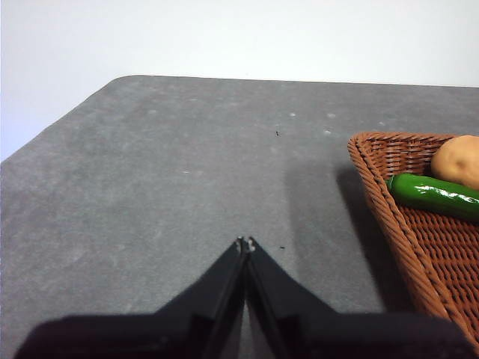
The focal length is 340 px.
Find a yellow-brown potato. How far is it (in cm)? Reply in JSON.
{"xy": [460, 160], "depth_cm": 32.5}
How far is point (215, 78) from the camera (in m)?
0.761
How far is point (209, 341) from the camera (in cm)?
6.8
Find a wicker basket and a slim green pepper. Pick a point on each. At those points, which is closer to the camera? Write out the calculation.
Wicker basket: at (419, 255), depth ≈ 21.9 cm
Slim green pepper: at (434, 194), depth ≈ 32.6 cm
Compare the depths: 21.9 < 32.6
Closer: wicker basket
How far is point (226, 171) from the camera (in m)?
0.421
